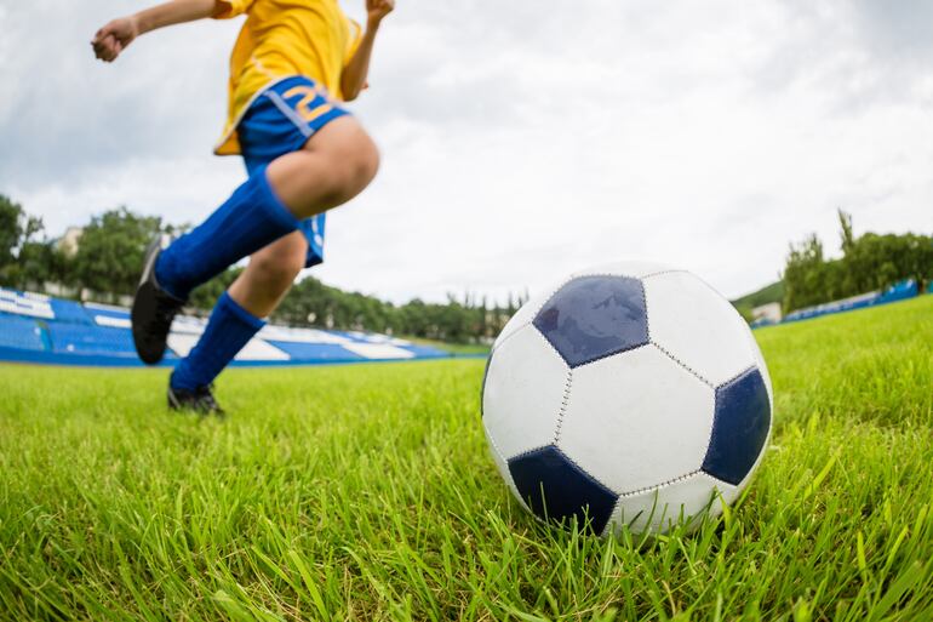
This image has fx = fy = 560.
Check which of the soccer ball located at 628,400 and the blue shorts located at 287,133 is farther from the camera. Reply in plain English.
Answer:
Of the soccer ball located at 628,400 and the blue shorts located at 287,133, the one with the larger depth is the blue shorts.
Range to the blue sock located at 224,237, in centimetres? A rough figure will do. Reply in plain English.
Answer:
In camera coordinates, the blue sock located at 224,237 has a depth of 79 cm.
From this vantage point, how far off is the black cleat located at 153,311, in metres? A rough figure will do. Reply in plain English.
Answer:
The depth of the black cleat located at 153,311 is 0.89 m.
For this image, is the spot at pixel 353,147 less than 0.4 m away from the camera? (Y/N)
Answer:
N
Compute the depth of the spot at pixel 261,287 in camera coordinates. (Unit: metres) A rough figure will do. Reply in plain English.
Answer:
The spot at pixel 261,287 has a depth from the camera of 0.96 m.
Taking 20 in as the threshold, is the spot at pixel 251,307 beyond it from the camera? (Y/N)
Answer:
Y
